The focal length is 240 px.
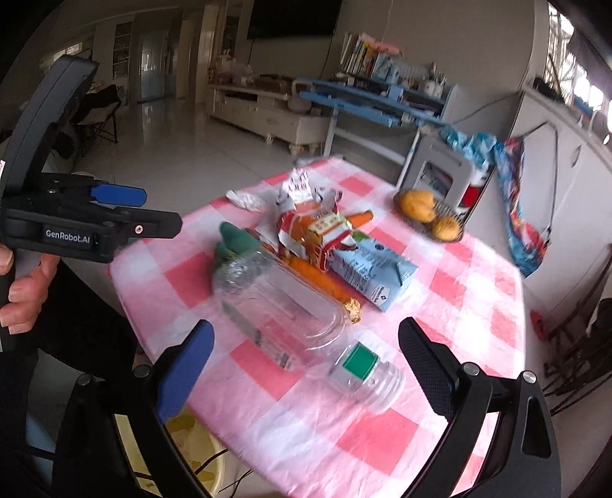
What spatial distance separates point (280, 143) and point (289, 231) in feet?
5.489

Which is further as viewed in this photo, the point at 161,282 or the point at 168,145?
the point at 168,145

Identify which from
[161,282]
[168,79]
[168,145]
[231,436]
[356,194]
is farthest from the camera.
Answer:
[168,79]

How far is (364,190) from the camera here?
0.407 metres

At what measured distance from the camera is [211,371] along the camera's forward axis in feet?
0.515

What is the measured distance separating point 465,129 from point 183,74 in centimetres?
438.1

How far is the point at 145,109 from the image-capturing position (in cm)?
262.1

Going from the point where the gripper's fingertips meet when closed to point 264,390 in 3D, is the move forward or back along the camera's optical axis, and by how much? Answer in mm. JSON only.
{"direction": "forward", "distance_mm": 27}

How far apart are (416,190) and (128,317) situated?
46.8 cm

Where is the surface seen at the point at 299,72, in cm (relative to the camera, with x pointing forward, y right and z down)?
(151.2, -5.3, -153.5)

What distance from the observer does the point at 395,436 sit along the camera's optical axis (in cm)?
13.8

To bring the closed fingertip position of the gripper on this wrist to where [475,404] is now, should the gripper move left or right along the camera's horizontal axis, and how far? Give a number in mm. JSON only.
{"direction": "right", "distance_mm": 49}

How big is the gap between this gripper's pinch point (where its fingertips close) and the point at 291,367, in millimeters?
46

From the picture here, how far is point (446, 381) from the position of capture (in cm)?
6.2

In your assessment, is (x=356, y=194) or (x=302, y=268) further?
(x=356, y=194)

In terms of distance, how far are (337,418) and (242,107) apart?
2.133 m

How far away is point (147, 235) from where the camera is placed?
0.376 ft

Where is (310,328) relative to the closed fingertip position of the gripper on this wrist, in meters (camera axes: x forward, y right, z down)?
(0.020, 0.002, 0.010)

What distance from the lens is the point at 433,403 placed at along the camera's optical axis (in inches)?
2.60

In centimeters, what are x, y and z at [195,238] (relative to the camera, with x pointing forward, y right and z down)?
(25.3, -12.9, -2.2)

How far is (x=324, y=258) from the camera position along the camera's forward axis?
0.213 metres

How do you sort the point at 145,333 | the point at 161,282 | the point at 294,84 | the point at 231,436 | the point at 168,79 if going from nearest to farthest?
the point at 231,436, the point at 145,333, the point at 161,282, the point at 294,84, the point at 168,79

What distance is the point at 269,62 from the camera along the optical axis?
1.649m

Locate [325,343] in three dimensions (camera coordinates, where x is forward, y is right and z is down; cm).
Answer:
(14.4, 1.3, 5.5)

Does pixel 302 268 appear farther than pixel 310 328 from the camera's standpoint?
Yes

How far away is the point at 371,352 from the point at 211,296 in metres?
0.148

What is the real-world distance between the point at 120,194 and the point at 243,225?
0.513ft
